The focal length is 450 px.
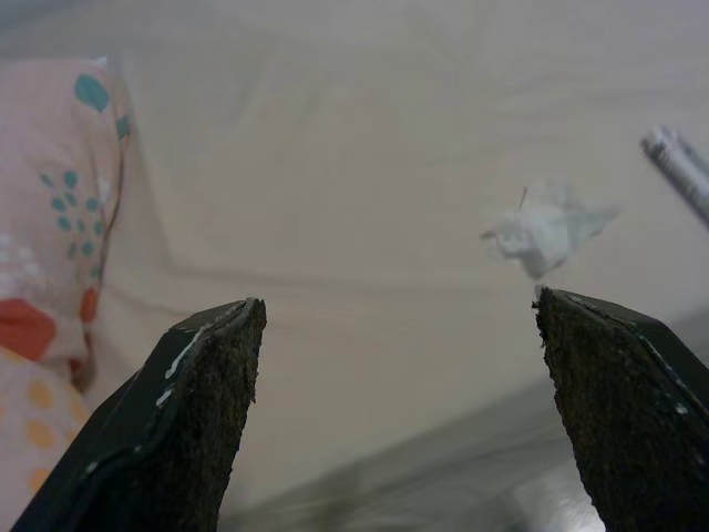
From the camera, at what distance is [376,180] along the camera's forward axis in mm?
434

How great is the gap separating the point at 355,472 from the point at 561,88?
40.7 centimetres

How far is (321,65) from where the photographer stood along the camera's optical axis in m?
0.556

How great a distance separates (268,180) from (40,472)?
315 mm

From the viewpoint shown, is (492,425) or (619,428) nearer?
(619,428)

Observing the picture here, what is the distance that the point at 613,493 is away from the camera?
7.5 centimetres

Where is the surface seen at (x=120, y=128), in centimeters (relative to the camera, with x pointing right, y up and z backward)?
(-26.7, 15.4, -51.3)

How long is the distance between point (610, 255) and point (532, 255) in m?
0.058

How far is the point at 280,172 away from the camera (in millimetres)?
465

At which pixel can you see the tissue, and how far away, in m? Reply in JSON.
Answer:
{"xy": [544, 229], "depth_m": 0.367}

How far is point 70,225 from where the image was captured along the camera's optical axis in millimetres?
374

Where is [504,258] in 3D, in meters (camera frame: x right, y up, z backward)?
(0.117, 0.005, -0.362)

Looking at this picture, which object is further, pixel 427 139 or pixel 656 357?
pixel 427 139

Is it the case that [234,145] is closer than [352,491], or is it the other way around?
[352,491]

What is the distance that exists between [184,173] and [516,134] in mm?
343

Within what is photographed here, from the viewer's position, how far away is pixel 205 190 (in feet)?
1.545

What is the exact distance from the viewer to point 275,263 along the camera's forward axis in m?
0.404

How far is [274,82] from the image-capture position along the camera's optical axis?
0.555 m
